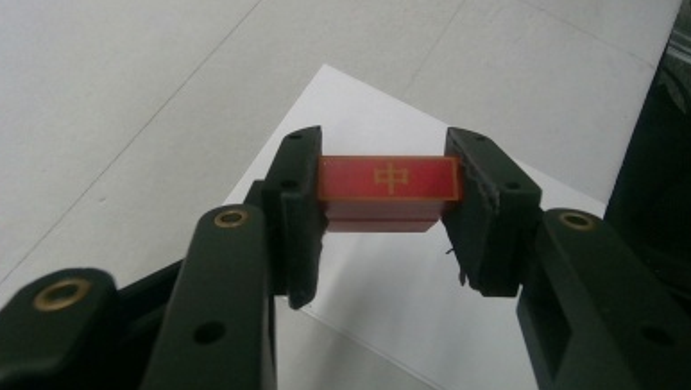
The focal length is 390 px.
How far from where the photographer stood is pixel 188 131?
179 mm

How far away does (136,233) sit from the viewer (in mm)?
162

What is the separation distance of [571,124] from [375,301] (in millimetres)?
131

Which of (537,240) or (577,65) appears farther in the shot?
(577,65)

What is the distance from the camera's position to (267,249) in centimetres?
7.2

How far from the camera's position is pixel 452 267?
16.2 cm

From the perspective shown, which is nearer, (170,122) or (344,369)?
(344,369)

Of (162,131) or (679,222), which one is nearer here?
(162,131)

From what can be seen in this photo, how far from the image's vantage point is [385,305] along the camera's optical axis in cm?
15.5

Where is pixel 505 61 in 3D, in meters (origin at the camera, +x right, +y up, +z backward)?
(0.084, 0.070, -0.200)

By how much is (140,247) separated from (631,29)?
275 millimetres

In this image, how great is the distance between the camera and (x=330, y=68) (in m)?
0.19

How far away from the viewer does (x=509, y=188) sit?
82 mm

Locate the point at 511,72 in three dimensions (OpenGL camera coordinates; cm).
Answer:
(8.6, 6.3, -19.8)

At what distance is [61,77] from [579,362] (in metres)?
0.23

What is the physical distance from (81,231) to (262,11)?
0.14 m

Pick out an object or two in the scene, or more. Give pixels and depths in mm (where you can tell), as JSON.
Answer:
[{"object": "red block", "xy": [389, 178]}, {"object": "paper sheet", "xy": [398, 278], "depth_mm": 159}]

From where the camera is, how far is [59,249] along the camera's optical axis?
159 mm
